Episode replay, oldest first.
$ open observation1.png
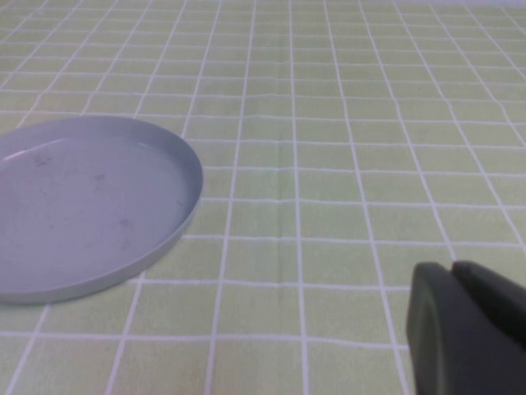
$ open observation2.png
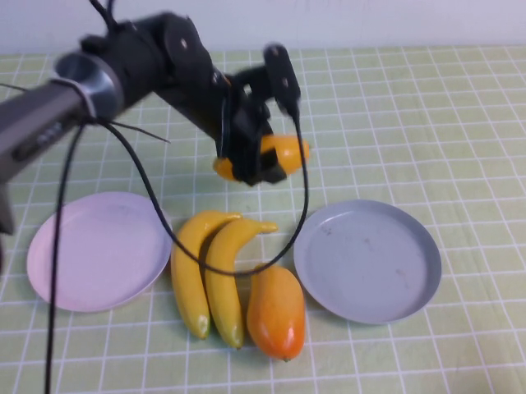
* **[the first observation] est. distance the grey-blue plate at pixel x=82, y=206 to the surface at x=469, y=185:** 11.7 inches
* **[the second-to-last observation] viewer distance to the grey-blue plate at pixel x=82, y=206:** 14.1 inches
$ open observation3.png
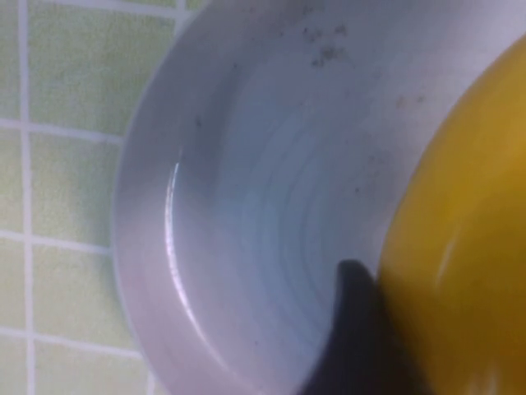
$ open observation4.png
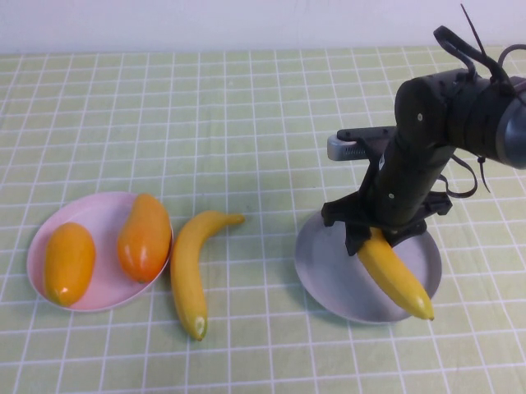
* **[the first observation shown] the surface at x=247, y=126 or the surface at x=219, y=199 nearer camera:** The surface at x=219, y=199
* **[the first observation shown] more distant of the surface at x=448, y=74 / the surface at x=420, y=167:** The surface at x=448, y=74
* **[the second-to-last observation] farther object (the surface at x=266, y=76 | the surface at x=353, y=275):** The surface at x=266, y=76
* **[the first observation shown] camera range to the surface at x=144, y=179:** 15.1 inches
